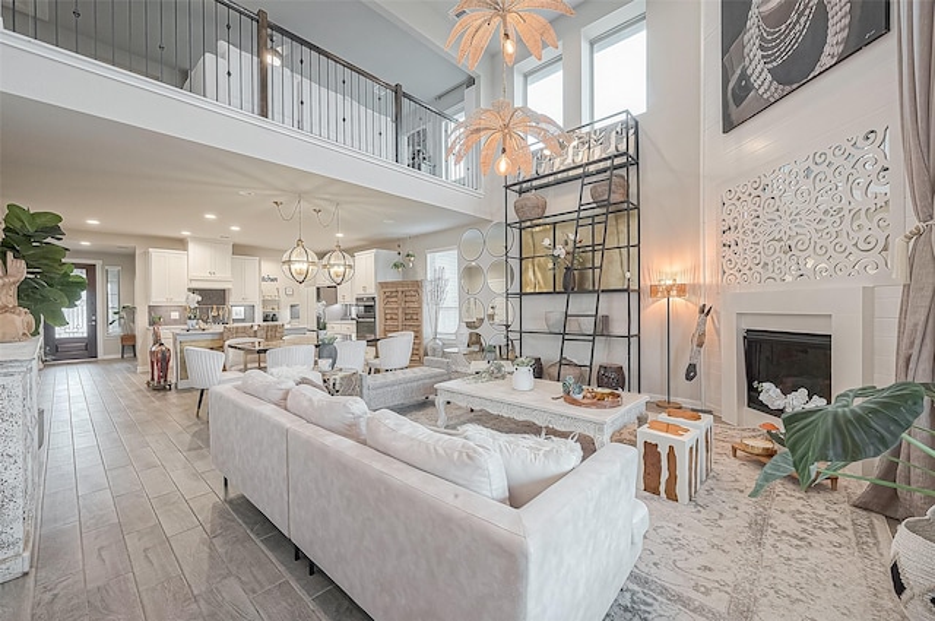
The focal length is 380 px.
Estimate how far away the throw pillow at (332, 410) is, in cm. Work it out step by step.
Endpoints: (287, 394), (366, 423)
Real span ≈ 39.7 cm
Span in the image = √((366 - 287)² + (423 - 394)²) = 84 px
Depth = focal length · real span / span in the image = 380 · 39.7 / 84 = 179.6 cm
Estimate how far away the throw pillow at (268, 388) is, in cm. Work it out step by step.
Endpoints: (240, 377), (287, 395)
Real span ≈ 30.5 cm
Span in the image = √((287 - 240)² + (395 - 377)²) = 50 px
Depth = focal length · real span / span in the image = 380 · 30.5 / 50 = 231.8 cm
